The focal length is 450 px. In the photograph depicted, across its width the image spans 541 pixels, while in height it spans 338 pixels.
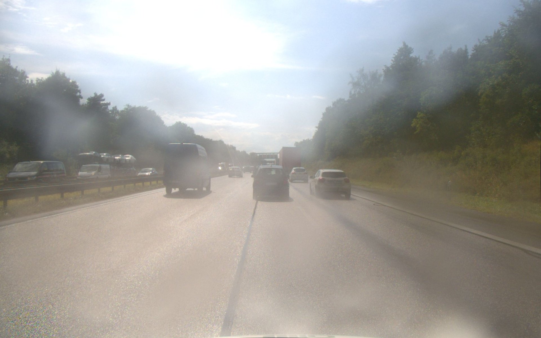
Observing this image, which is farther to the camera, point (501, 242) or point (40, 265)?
point (501, 242)

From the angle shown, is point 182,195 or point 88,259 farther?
point 182,195

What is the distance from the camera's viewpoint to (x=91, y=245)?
8903mm

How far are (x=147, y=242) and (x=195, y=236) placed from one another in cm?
119

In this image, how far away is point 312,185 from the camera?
25071 millimetres

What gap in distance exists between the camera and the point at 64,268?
6860 mm

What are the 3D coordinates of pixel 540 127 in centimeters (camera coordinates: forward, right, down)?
(2879, 1681, -234)

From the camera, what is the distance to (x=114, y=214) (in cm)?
1436

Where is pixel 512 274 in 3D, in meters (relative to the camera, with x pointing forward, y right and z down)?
(6.71, 3.50, 1.52)

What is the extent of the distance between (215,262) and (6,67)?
2853 inches

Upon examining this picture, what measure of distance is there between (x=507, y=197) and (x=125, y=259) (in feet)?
63.8

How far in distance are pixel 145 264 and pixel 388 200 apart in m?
16.1

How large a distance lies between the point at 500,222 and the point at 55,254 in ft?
38.4

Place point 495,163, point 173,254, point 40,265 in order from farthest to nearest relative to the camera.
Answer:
point 495,163, point 173,254, point 40,265

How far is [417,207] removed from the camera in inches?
711

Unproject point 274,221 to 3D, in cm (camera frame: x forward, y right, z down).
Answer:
(1295, -3, 150)

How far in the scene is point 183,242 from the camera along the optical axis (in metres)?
9.33

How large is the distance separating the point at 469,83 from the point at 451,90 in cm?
207

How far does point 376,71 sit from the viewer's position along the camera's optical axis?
69551 mm

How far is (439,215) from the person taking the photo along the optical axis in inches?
588

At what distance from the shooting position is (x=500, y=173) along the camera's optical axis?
2450cm

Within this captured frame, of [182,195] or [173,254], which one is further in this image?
[182,195]

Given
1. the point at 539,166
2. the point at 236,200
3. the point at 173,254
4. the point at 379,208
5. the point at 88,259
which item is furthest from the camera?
the point at 539,166
